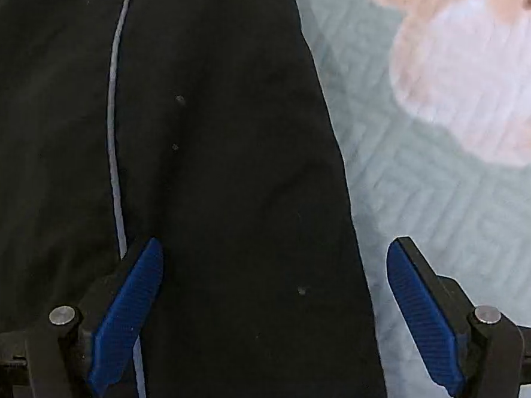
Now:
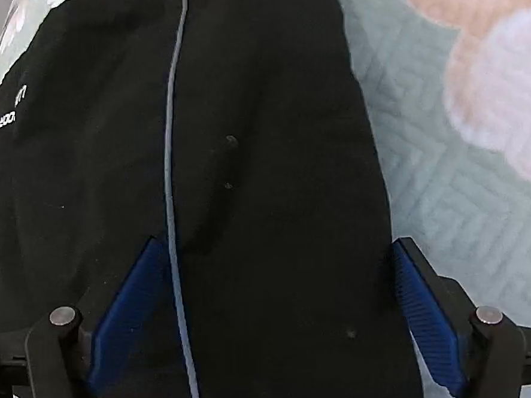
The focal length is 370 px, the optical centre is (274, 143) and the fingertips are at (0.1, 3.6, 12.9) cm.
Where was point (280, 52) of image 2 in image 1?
[233, 16]
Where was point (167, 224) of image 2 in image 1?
[112, 186]
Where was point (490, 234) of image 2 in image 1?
[438, 207]
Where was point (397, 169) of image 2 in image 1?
[341, 142]
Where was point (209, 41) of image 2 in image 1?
[159, 5]
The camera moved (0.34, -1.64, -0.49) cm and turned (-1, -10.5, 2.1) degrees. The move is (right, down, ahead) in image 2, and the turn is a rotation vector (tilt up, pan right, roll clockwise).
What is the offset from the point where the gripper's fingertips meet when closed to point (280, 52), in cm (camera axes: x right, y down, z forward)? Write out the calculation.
Same point in image 1: (233, 16)
Lens distortion: too large to triangulate
Estimated depth ≈ 16.7 cm
Right of the camera = (x − centre x) × depth / focal length = (280 − 274) × 16.7 / 370 = 0.3 cm
Down from the camera = (y − centre y) × depth / focal length = (52 − 143) × 16.7 / 370 = -4.1 cm
From the fingertips = (right, down, depth) − fingertips = (0.3, -4.1, 16.7) − (0.1, 3.6, 12.9) = (0.2, -7.7, 3.8) cm
Between the fingers? no
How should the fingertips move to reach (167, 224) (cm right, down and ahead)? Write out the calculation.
Same point in image 1: (112, 186)
Lens distortion: large, but it has little effect on this depth
Corrected for the turn = (112, 186) rotated by (1, 10.5, -2.1) degrees = (189, 181)
Shift in y = 181 − 224 = -43 px
Pixels from centre = 181 − 143 = 38 px
Depth = (focal length × move down − pixels from centre × move ahead) / shift = (370 × (-1.64) − 38 × (-0.49)) / (-43) = (-606.8 − (-18.62)) / (-43) = -588.18 / (-43) = 13.7 cm
Right of the camera ≈ -4.1 cm
Down from the camera ≈ 3.2 cm
From the fingertips = (right, down, depth) − fingertips = (-4.1, 3.2, 13.7) − (0.1, 3.6, 12.9) = (-4.2, -0.4, 0.8) cm
Between the fingers? maybe
